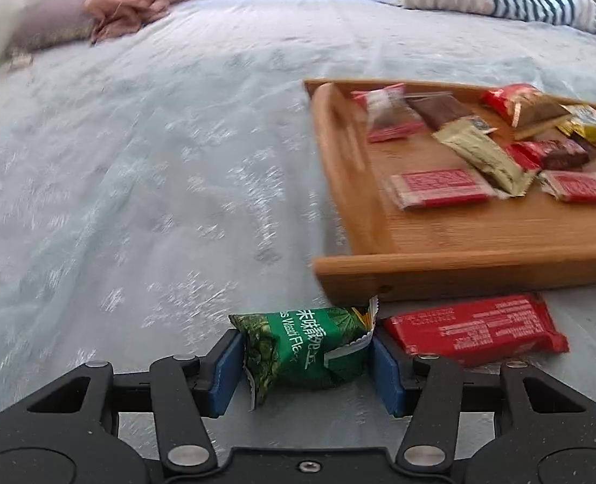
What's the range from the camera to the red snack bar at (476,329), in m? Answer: approximately 0.147 metres
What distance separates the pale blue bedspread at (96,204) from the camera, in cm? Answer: approximately 24.7 centimetres
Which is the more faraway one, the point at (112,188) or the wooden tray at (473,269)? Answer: the point at (112,188)
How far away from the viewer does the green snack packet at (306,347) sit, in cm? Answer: approximately 13.2 centimetres
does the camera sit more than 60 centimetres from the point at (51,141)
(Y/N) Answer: N
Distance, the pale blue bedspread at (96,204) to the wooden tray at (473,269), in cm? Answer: approximately 23.2 centimetres
